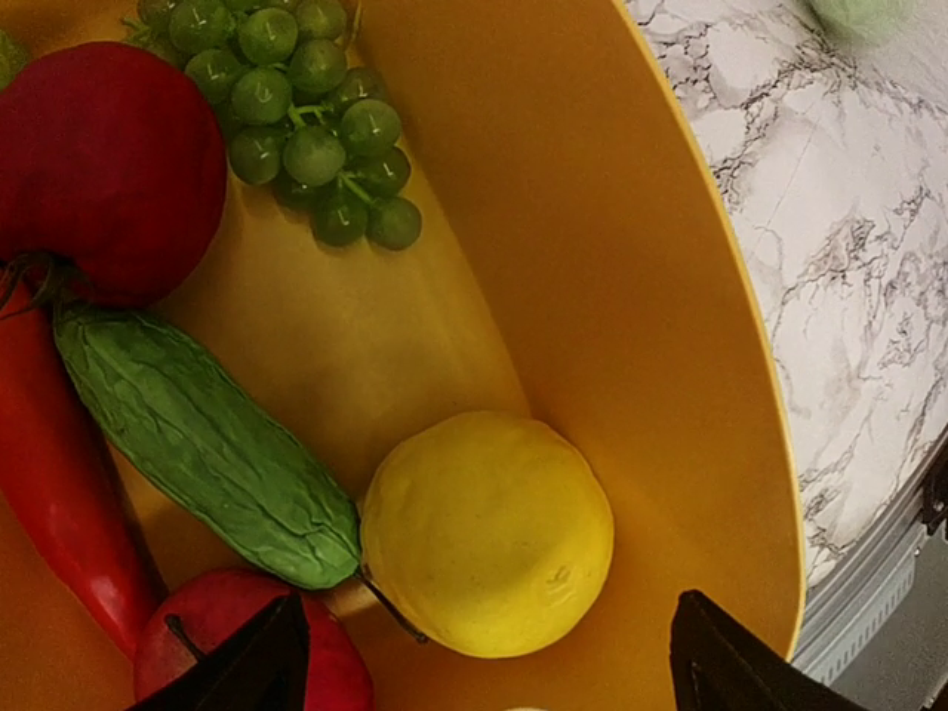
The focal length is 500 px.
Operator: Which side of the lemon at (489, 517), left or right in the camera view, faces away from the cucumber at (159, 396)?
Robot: Right
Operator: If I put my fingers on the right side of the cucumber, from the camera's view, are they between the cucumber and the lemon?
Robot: Yes
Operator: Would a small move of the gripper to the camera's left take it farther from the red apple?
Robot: No
